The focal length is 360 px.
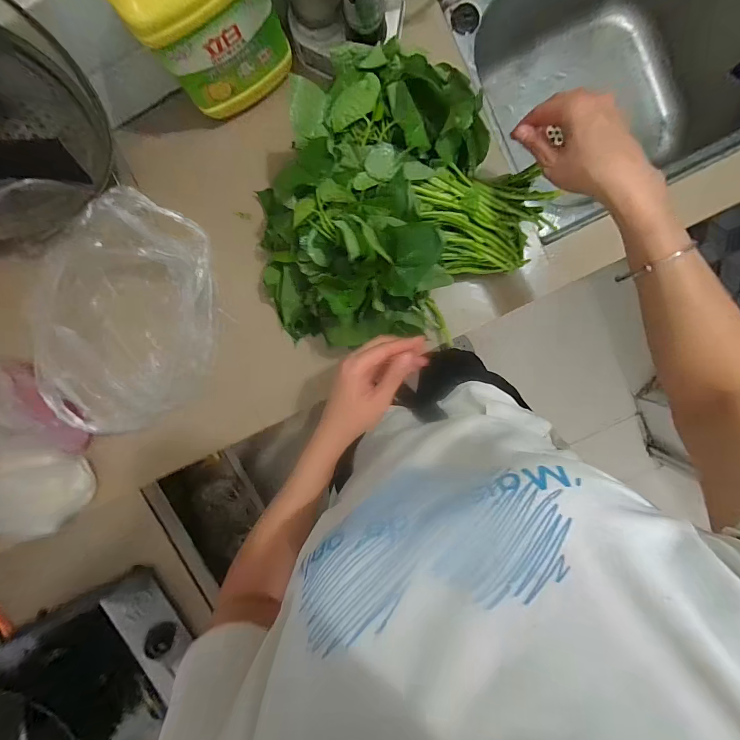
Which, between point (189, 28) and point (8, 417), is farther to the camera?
point (8, 417)

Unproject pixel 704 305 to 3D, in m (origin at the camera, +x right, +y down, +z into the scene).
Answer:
(0.282, -0.054, 0.299)

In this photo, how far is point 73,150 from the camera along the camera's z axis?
43.9 cm

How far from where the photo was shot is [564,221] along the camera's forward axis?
1.758 feet

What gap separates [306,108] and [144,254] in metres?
0.27

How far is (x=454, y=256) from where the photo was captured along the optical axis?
1.502 feet

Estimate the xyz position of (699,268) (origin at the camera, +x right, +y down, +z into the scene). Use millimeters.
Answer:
(276, -85, 297)

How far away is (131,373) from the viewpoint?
56.1cm

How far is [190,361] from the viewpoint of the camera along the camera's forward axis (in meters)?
0.50

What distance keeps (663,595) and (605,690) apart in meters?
0.05

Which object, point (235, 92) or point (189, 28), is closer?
point (189, 28)

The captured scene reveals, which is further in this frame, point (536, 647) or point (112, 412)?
point (112, 412)

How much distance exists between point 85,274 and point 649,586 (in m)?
0.69

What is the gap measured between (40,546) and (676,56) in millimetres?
1633

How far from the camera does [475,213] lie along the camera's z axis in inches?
16.81

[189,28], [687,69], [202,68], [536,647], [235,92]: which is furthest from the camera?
[687,69]

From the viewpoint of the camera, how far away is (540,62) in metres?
0.67

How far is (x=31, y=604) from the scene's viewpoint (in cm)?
84.9

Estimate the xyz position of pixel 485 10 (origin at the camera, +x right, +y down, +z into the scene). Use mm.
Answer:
(164, -508, 501)

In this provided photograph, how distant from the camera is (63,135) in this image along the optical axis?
1.380ft

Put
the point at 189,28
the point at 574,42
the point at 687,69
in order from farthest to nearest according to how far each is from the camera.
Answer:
1. the point at 574,42
2. the point at 687,69
3. the point at 189,28

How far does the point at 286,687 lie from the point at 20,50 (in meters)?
0.59

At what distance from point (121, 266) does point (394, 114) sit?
17.77 inches
